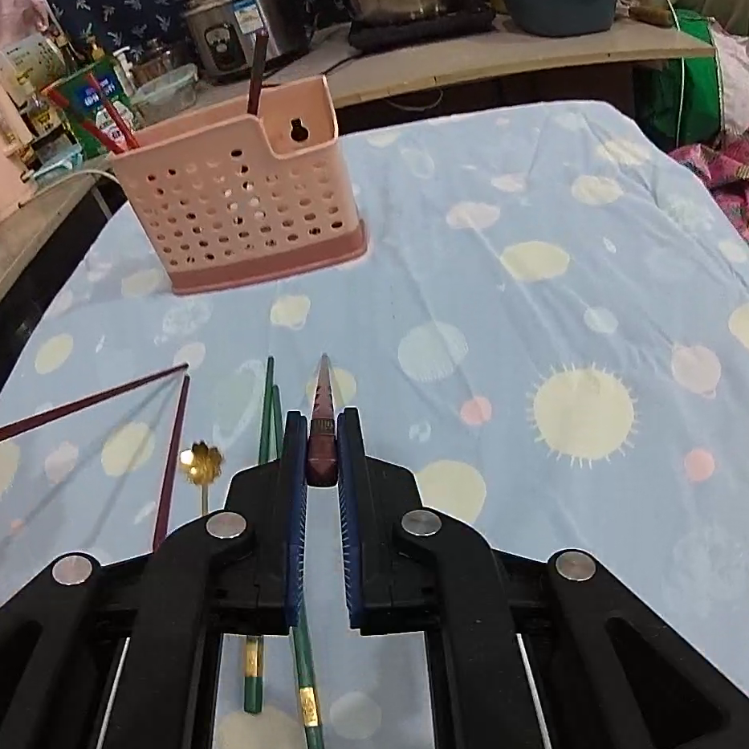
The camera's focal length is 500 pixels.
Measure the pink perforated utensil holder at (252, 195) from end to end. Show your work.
Actual size ≈ 16.1 cm
Edges: (214, 104), (261, 282)
Size in the image = √((261 - 214)² + (282 - 104)²) = 184 px
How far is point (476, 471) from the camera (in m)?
0.247
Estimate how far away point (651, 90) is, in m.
0.734
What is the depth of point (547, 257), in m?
0.349
